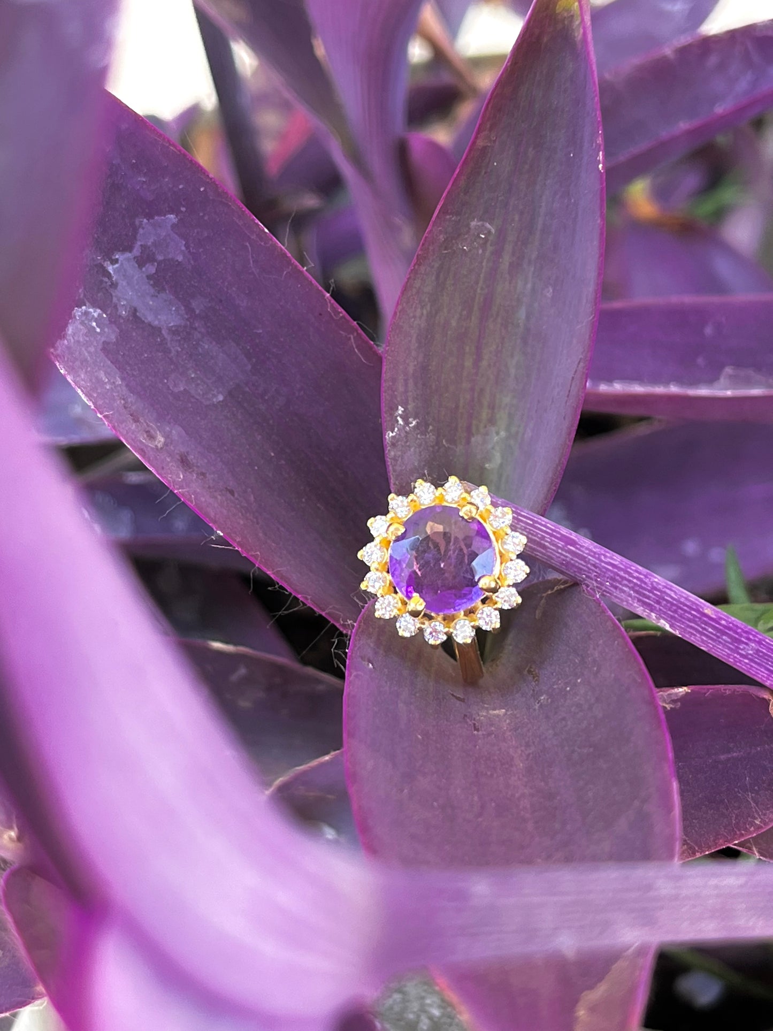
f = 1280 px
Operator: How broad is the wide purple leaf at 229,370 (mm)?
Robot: 21 mm
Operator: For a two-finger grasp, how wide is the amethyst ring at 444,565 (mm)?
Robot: 17 mm
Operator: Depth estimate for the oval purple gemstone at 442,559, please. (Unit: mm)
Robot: 106 mm
